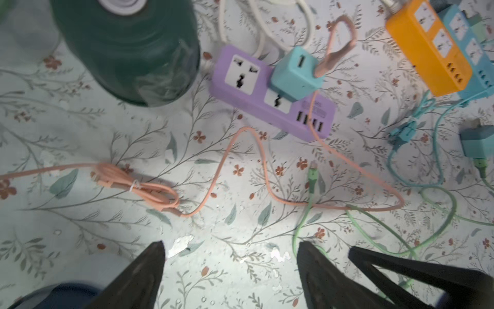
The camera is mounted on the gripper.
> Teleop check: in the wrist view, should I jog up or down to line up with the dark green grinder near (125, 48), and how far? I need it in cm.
Offset is 9.3 centimeters up.
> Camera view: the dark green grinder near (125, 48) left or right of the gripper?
The dark green grinder near (125, 48)? left.
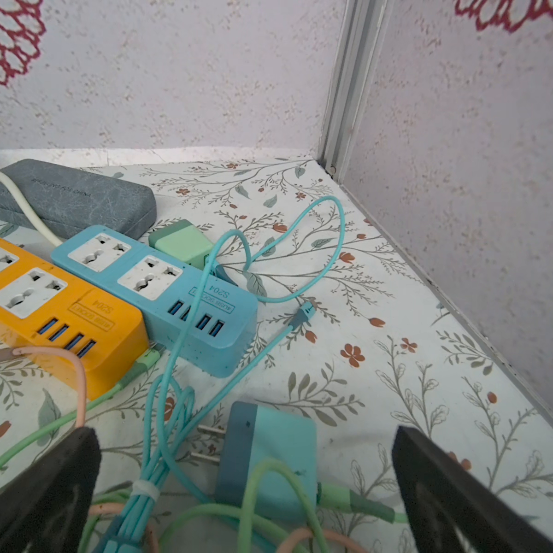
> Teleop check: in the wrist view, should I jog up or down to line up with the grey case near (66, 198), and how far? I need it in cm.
Offset is 1.5 centimeters up.
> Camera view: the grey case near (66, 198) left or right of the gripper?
The grey case near (66, 198)? left.
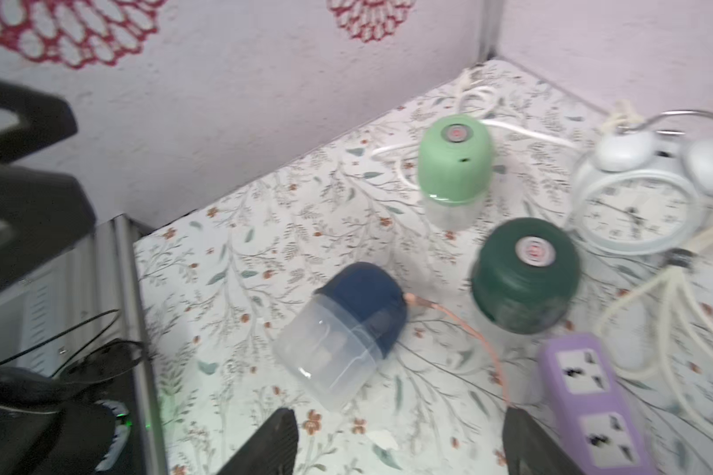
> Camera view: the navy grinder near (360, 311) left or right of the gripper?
The navy grinder near (360, 311)? left.
